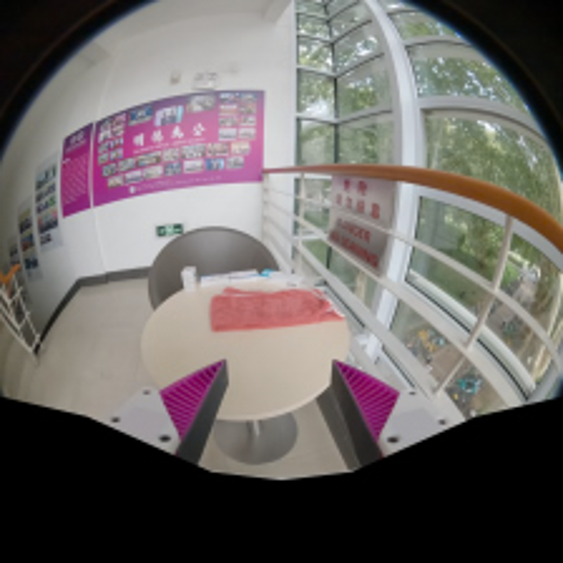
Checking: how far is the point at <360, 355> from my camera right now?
30.2 in
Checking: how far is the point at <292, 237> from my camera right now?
61.8 in
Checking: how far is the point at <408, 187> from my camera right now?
56.0 in
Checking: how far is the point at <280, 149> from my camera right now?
86.6 in
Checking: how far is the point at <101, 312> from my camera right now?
68.2 in
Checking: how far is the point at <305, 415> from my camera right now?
44.7 in
